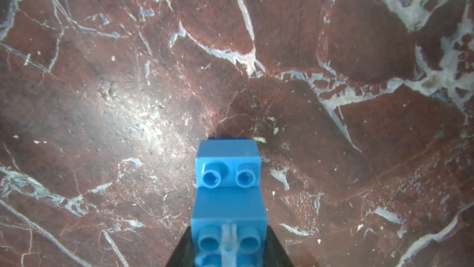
Quick sanity check: is the long blue brick near (228,163) closer than 2 in to the end effector tips? (yes/no) yes
Measure how far the top blue square brick near (229,209) is from the gripper's fingertips. Round it. Roughly 1 in.
